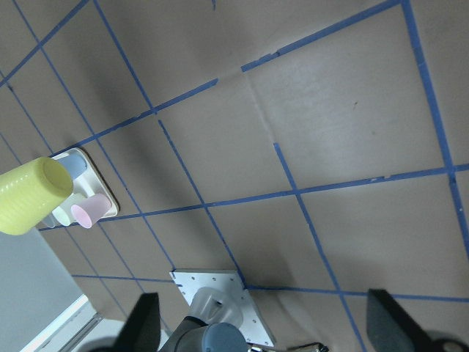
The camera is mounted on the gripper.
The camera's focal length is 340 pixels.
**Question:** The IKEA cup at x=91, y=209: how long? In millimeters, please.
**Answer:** Around 97 millimeters

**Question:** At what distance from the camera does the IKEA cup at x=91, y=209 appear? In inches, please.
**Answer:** Around 36.0 inches

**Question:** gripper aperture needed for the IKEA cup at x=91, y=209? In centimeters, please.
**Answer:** Around 6.5 centimeters

